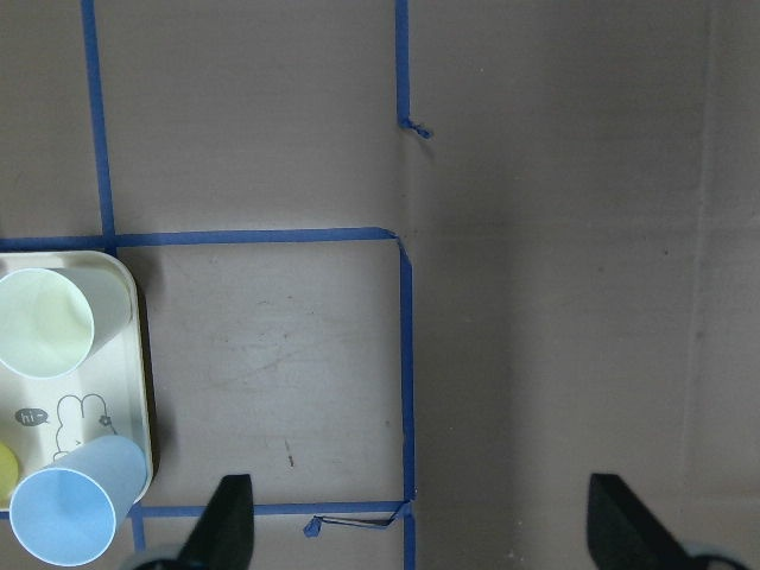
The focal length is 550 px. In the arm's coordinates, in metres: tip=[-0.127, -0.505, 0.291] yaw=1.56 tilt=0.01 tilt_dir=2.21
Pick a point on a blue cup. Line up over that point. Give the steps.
Blue cup: at (67, 520)
Spot straight below the gripper: (397, 318)
Error right in the picture ≈ -0.263 m
Error up in the picture ≈ -0.150 m
Picture right, in the arm's axes = (cos(yaw), sin(yaw)) = (cos(1.56), sin(1.56)) = (0.011, 1.000)
Picture up, in the arm's axes = (-sin(yaw), cos(yaw)) = (-1.000, 0.011)
Move = error right * picture right + error up * picture up = -0.263 * (0.011, 1.000) + (-0.150) * (-1.000, 0.011) = (0.147, -0.265) m
New position = tip + move = (-0.127, -0.505) + (0.147, -0.265) = (0.020, -0.770) m
Length of the move = sqrt(0.147^2 + (-0.265)^2) = 0.303 m
Lined up to begin with (within 0.02 m)? 0.303 >= 0.02, so no
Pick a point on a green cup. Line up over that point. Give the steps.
Green cup: at (44, 323)
Spot straight below the gripper: (397, 318)
Error right in the picture ≈ -0.287 m
Error up in the picture ≈ 0.003 m
Picture right, in the arm's axes = (cos(yaw), sin(yaw)) = (cos(1.56), sin(1.56)) = (0.011, 1.000)
Picture up, in the arm's axes = (-sin(yaw), cos(yaw)) = (-1.000, 0.011)
Move = error right * picture right + error up * picture up = -0.287 * (0.011, 1.000) + 0.003 * (-1.000, 0.011) = (-0.006, -0.287) m
New position = tip + move = (-0.127, -0.505) + (-0.006, -0.287) = (-0.133, -0.792) m
Length of the move = sqrt((-0.006)^2 + (-0.287)^2) = 0.287 m
Lined up to begin with (within 0.02 m)? 0.287 >= 0.02, so no
